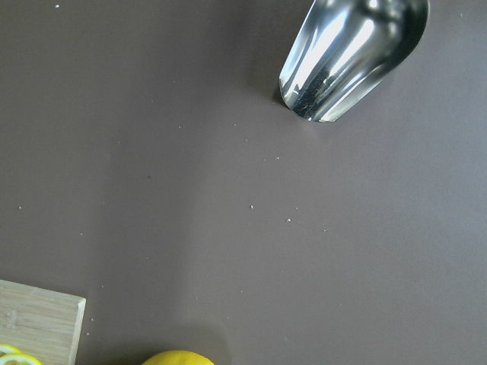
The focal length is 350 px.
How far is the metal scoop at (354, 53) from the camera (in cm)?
31.9
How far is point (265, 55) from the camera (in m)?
0.345
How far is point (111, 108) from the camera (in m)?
0.345
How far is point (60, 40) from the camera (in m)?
0.339
